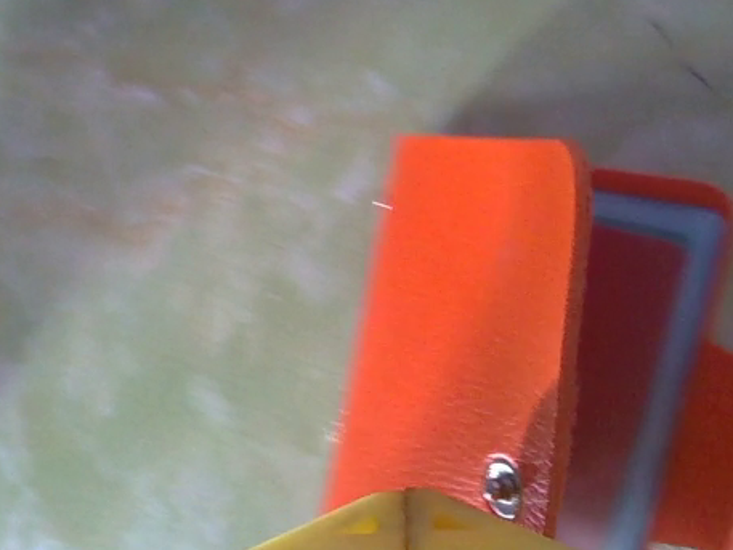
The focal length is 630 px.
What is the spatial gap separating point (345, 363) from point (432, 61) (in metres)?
0.078

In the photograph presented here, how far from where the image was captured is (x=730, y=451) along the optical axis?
0.380 ft

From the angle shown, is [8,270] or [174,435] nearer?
[174,435]

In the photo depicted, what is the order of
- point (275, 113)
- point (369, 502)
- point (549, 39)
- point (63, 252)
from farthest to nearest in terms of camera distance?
1. point (63, 252)
2. point (275, 113)
3. point (549, 39)
4. point (369, 502)

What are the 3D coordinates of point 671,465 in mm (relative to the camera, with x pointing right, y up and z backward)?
(60, -37, -119)

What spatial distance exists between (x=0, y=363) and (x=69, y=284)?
52mm

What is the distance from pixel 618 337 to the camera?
12.1 centimetres

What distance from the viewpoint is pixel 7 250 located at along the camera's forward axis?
234 millimetres

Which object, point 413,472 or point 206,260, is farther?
point 206,260

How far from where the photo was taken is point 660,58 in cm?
12.3

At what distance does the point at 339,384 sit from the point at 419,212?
56mm

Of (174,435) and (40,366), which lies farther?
(40,366)

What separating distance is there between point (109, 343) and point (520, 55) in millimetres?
155

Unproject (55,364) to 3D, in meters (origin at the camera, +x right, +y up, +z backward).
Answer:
(-0.109, -0.031, -0.222)

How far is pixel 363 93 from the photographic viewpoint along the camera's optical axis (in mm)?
157

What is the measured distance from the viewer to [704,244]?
116 millimetres

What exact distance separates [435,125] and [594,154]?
0.124 feet

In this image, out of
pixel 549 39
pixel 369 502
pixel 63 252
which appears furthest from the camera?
pixel 63 252

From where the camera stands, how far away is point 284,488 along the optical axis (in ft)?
0.568

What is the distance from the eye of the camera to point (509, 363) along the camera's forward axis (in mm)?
106

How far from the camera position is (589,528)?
0.124 m

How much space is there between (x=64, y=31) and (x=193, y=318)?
0.111 metres

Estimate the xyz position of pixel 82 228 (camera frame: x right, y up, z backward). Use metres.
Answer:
(-0.095, 0.016, -0.212)
